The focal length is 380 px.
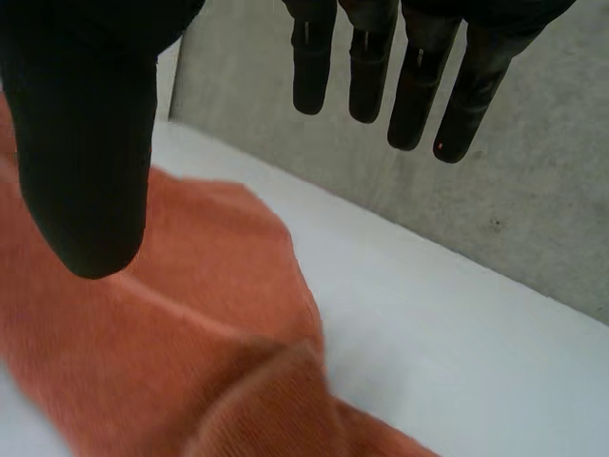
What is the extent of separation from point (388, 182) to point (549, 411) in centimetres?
44.7

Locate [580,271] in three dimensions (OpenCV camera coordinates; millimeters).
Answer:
(436, 72, 578)

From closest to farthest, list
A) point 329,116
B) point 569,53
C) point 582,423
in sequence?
point 582,423
point 569,53
point 329,116

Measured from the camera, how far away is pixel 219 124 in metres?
0.88

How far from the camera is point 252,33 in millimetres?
788

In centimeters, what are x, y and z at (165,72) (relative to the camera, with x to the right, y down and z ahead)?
(-31.8, -35.7, 87.2)

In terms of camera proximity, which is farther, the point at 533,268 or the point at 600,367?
the point at 533,268

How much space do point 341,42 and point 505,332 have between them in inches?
22.03

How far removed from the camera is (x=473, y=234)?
64.7 centimetres

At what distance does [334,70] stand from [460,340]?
532 millimetres

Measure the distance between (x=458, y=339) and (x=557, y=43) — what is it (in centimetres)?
45.7

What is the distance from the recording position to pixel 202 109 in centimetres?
89.8

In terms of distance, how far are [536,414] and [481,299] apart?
195 millimetres

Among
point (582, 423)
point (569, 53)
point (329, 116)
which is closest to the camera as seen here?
point (582, 423)

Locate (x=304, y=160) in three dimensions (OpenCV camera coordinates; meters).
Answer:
(0.006, -0.136, 0.785)

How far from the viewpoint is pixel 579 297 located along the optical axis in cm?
58.5

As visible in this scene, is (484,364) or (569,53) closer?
(484,364)

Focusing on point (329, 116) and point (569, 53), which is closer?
point (569, 53)

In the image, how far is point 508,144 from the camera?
593mm

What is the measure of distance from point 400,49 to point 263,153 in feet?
1.14

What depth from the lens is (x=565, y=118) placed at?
1.803ft

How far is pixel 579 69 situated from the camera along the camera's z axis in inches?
20.93

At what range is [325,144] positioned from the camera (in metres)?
0.75
